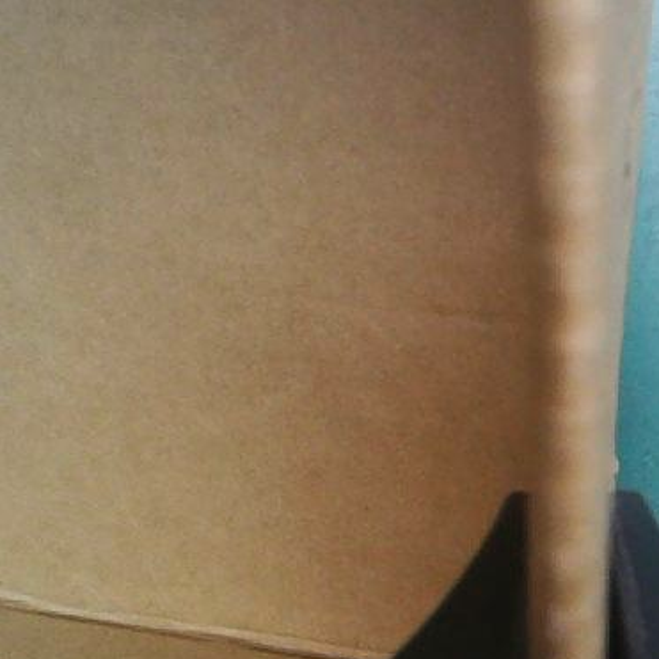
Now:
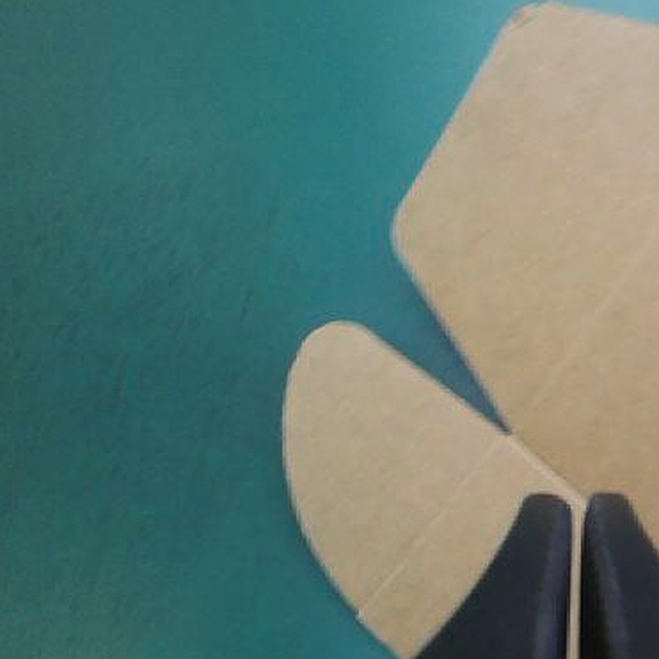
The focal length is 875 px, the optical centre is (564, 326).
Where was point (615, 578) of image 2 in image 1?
on the gripper
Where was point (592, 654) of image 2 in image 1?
on the gripper
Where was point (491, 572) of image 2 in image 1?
on the gripper
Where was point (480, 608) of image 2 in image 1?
on the gripper
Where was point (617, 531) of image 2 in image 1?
on the gripper
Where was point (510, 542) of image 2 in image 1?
on the gripper
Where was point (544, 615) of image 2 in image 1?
on the gripper
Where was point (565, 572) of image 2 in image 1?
on the gripper
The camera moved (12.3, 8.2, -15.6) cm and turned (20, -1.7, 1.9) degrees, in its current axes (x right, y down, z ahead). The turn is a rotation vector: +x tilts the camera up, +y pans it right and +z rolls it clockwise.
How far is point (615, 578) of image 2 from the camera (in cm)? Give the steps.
Same point in image 1: it moves with the camera, so can't triangulate
Depth ~ 9.4 cm
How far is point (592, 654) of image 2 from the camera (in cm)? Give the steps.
Same point in image 1: it moves with the camera, so can't triangulate
Depth ~ 9.4 cm
